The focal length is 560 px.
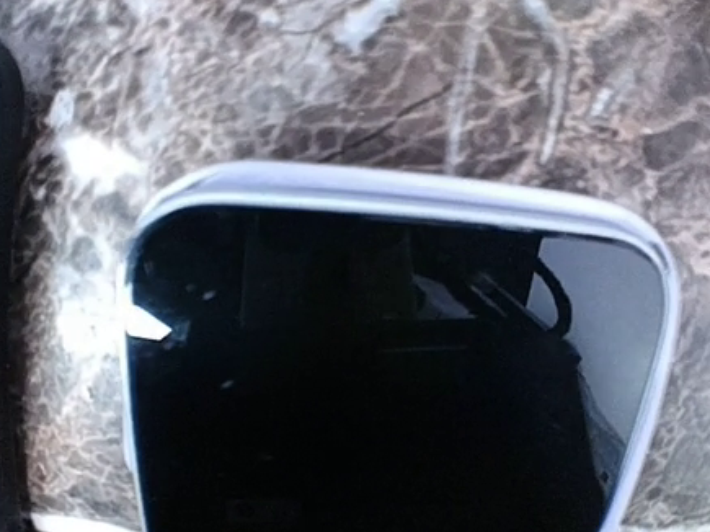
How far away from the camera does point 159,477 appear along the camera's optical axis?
79 millimetres

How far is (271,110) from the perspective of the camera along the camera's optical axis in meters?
0.076

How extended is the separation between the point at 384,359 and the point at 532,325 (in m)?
0.022

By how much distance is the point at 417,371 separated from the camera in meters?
0.077

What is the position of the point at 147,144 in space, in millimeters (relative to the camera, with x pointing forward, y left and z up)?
(77, 30, 18)

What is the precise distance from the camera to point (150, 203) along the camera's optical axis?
0.078 metres

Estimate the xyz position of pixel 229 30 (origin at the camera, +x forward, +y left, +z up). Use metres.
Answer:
(0.073, 0.018, 0.033)

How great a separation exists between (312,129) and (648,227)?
0.173ft

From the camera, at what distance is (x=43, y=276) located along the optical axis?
0.265ft

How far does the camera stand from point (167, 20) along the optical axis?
0.239 feet

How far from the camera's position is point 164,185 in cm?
7.8

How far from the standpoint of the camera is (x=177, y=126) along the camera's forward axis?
76mm

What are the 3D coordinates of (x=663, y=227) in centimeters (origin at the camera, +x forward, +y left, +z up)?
(7.8, -4.8, 0.6)

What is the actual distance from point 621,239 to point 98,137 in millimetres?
78

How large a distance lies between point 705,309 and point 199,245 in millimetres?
81

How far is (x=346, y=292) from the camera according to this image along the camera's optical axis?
7.5 cm

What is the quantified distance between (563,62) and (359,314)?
0.046 m

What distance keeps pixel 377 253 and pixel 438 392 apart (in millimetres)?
22
